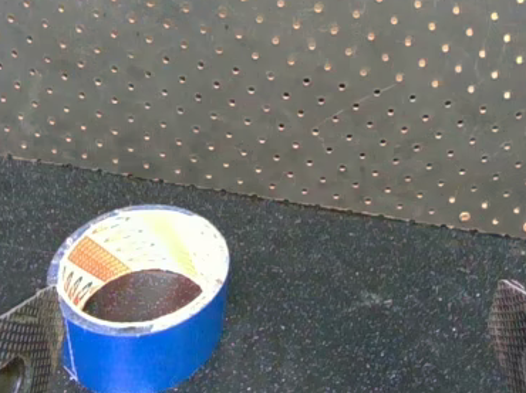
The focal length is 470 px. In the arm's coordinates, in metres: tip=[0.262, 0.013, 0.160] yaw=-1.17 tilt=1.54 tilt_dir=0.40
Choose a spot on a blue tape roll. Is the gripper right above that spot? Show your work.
Blue tape roll: at (141, 300)
Spot straight below the gripper: below the picture
Gap right in the picture ≈ -0.065 m
Gap up in the picture ≈ 0.124 m
Picture right, in the arm's axes = (cos(yaw), sin(yaw)) = (cos(-1.17), sin(-1.17)) = (0.390, -0.921)
Picture up, in the arm's axes = (-sin(yaw), cos(yaw)) = (0.921, 0.390)
Move = gap right × picture right + gap up × picture up = -0.065 × (0.390, -0.921) + 0.124 × (0.921, 0.390) = (0.089, 0.108) m
Target = tip + move = (0.262, 0.013) + (0.089, 0.108) = (0.351, 0.121) m
Distance to move = √(0.089² + 0.108²) = 0.140 m
Lined up (within 0.02 m)? 0.140 ≥ 0.02, so no
